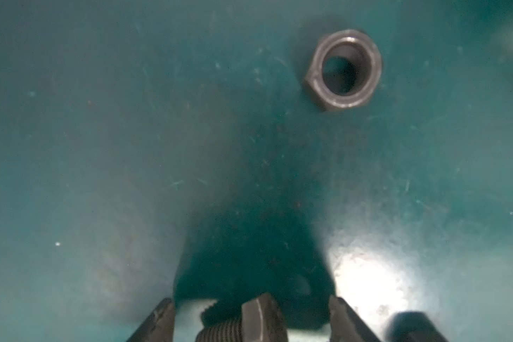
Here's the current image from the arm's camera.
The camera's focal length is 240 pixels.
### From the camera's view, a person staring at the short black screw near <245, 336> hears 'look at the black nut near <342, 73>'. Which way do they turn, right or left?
Right

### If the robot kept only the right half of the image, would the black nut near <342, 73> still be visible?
Yes

